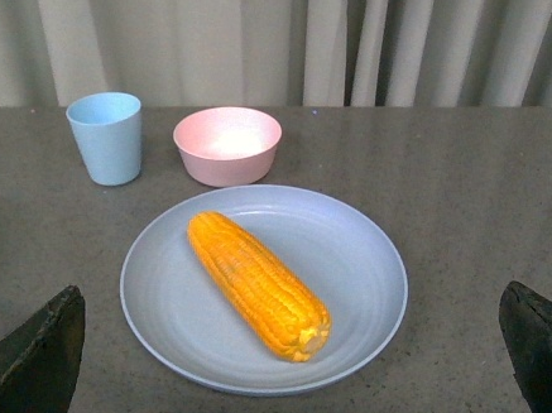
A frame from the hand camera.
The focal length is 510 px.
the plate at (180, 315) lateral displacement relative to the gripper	left by 6.3 cm
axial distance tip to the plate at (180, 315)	21.4 cm
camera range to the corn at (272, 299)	35.3 cm
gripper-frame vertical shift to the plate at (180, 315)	down by 21.6 cm
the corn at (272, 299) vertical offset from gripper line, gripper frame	down by 17.7 cm
